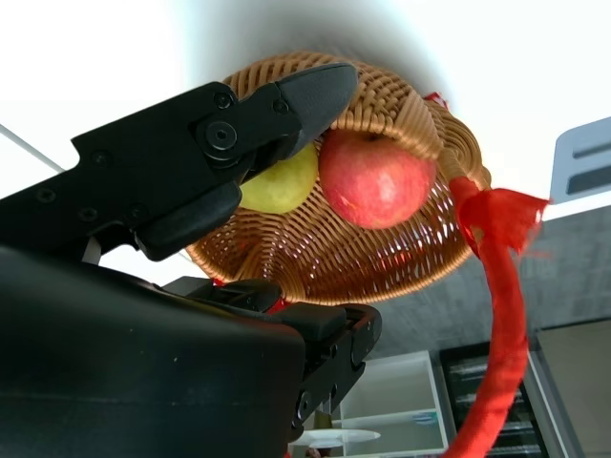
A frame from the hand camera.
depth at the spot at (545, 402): 101 in
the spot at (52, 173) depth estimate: 12 in
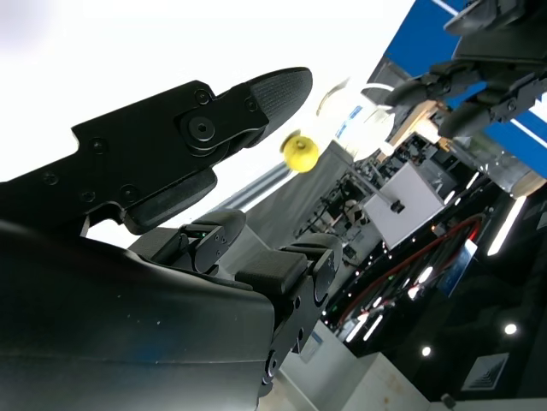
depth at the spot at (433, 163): 218 in
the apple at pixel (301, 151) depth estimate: 20 in
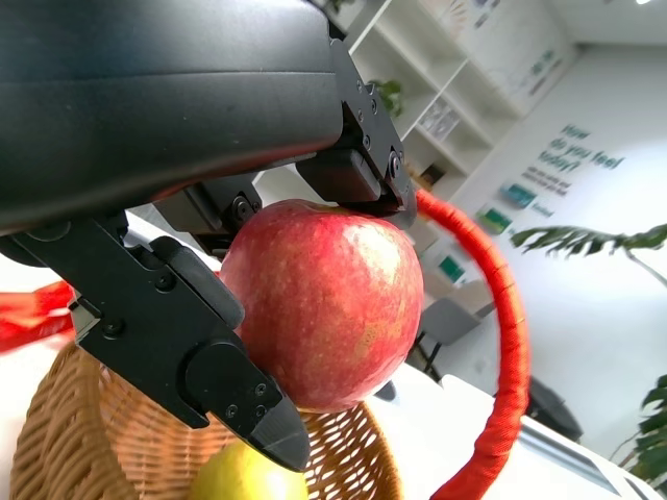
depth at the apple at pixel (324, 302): 4 in
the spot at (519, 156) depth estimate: 139 in
